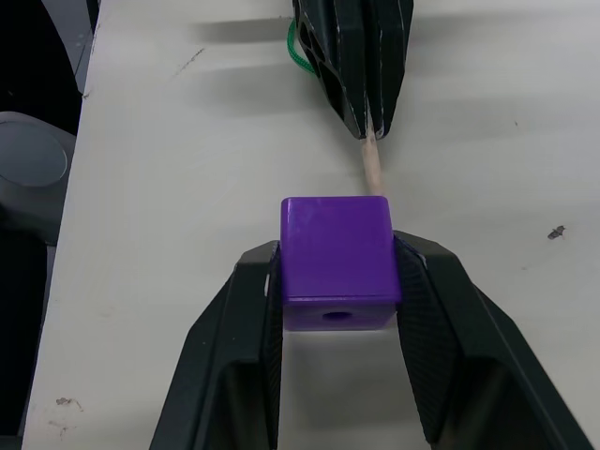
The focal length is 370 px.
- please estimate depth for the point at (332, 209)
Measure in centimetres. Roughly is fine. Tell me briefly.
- Measured from the camera, the point at (332, 209) is 9cm away.
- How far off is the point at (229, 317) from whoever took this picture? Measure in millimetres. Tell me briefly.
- Relative to the camera, the point at (229, 317) sits at a depth of 65mm.
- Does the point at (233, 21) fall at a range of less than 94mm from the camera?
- No.
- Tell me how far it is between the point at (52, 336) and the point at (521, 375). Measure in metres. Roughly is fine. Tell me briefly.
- Measured in 3D, the distance from the point at (52, 336) to the point at (521, 375) is 0.11m.
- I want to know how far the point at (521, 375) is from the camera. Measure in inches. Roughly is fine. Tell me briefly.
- The camera sees the point at (521, 375) at a depth of 2in.
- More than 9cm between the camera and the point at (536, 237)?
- Yes.
